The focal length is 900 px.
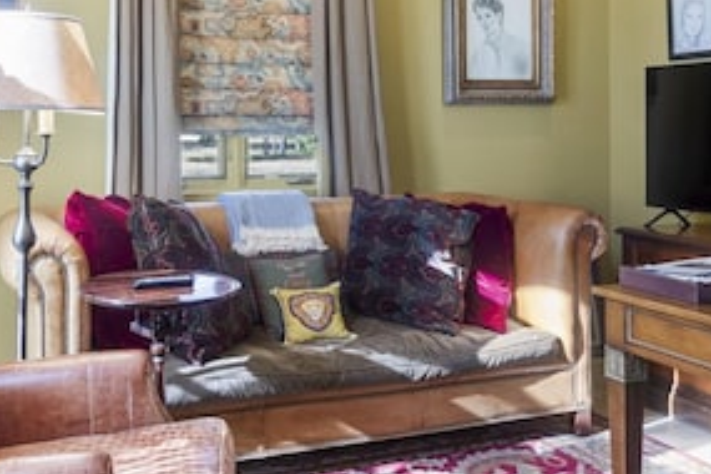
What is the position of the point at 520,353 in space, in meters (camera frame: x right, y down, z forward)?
(0.60, 0.42, 3.46)

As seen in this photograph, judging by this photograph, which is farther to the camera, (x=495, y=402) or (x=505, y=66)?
(x=505, y=66)

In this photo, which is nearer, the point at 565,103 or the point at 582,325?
the point at 582,325

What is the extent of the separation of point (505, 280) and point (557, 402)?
495mm

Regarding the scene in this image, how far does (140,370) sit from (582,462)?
1753 mm

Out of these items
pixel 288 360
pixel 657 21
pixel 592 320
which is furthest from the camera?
pixel 657 21

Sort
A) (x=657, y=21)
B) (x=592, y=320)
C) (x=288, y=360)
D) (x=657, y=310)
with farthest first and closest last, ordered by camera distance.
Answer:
(x=657, y=21) → (x=592, y=320) → (x=288, y=360) → (x=657, y=310)

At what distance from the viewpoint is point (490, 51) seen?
4371 mm

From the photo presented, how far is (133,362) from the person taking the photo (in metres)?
2.31

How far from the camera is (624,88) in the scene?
15.2 feet

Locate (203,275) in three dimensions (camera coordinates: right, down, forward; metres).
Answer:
(-0.51, 0.12, 3.01)

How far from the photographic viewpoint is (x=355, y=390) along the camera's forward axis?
319 cm

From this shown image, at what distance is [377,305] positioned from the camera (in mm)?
3553

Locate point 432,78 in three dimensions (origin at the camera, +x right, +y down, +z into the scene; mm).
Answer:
(364, -759, 4275)

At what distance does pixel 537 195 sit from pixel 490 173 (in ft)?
0.99

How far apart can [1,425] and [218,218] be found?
1490 millimetres

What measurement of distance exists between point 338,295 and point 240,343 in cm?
42

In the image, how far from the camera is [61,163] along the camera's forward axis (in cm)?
356

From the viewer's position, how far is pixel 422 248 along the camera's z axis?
3.50 metres

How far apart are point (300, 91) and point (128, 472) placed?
228 cm

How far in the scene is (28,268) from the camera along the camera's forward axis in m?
2.89

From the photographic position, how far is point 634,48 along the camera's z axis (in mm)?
4544

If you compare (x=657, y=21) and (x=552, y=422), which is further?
(x=657, y=21)
